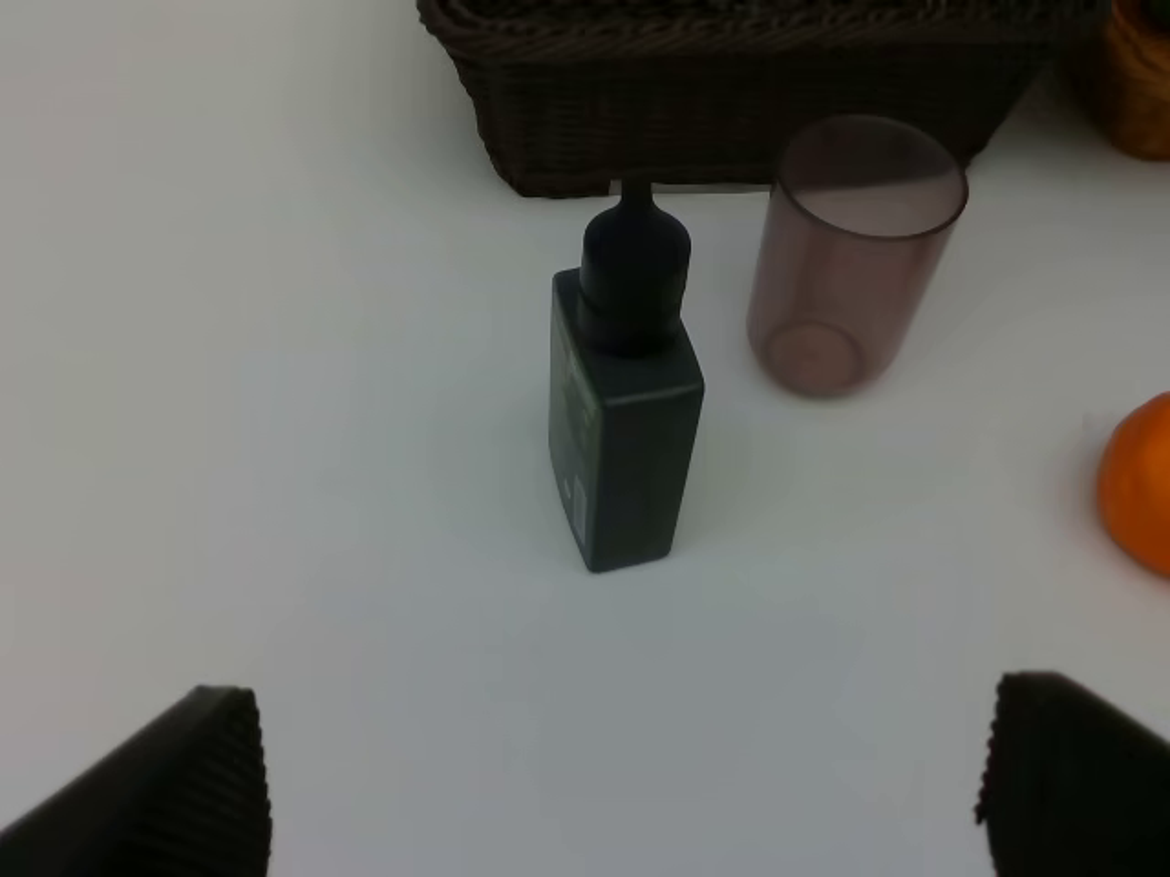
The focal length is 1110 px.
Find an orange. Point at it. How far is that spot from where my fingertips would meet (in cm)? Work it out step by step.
Where the fingertips would meet: at (625, 714), depth ≈ 12.4 cm
Orange: at (1136, 464), depth ≈ 40.4 cm
Ahead = object depth - fingertip depth = 40.4 - 12.4 = 28.0 cm
Right of the fingertips ≈ 19.2 cm
Down from the fingertips ≈ -2.3 cm
Distance = sqrt(ahead^2 + right^2 + down^2) = sqrt(28.0^2 + 19.2^2 + (-2.3)^2) = 34.0 cm
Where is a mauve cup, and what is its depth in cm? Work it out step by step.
Pixel: (867, 201)
Opposite edges: (780, 383), (900, 122)
Size in the image = sqrt((900 - 780)^2 + (383 - 122)^2) = 287 px
Physical size ≈ 11.1 cm
Distance from the camera = focal length * physical size / size in the image = 1110 * 11.1 / 287 = 42.9 cm
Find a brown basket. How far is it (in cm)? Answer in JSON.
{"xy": [595, 92], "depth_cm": 46.5}
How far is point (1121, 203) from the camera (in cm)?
55.2
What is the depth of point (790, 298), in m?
0.423
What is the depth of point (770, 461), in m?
0.447
